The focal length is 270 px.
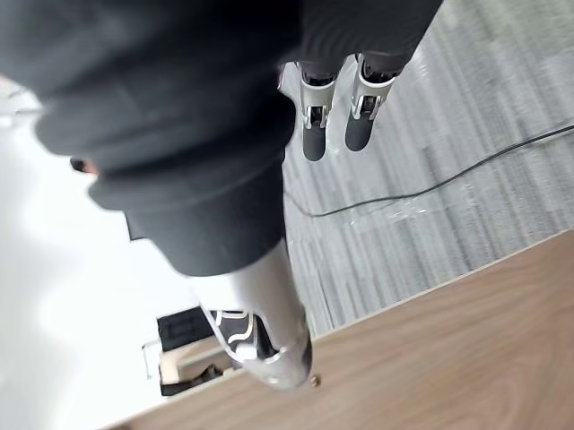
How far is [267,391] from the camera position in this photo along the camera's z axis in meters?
0.21

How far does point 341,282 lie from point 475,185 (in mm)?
688

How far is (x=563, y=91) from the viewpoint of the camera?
47.4cm

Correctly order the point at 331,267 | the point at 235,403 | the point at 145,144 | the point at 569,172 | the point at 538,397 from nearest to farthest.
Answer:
the point at 145,144 < the point at 235,403 < the point at 538,397 < the point at 569,172 < the point at 331,267

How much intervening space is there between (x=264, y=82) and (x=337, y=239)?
1151 millimetres

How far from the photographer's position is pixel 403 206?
0.84m

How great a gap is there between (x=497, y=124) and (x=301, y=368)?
28.84 inches

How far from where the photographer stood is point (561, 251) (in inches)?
15.51

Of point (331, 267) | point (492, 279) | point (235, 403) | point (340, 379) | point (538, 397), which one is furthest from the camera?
point (331, 267)

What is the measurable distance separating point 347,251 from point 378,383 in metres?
0.91

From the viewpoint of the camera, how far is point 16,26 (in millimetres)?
36

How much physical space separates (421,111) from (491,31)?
0.685 ft

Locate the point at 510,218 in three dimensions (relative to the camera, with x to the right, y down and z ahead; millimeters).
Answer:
(508, -18, 591)

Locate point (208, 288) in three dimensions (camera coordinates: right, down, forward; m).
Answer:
(-0.016, 0.014, 0.062)

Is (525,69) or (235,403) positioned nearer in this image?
(235,403)

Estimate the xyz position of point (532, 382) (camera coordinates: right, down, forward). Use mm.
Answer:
(268, 166, 280)

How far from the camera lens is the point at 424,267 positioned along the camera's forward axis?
81.3 cm

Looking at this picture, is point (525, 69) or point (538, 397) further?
point (525, 69)

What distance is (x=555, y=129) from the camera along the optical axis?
496 mm

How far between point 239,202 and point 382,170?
3.011 feet

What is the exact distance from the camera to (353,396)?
226 mm

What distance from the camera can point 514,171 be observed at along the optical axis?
1.865ft
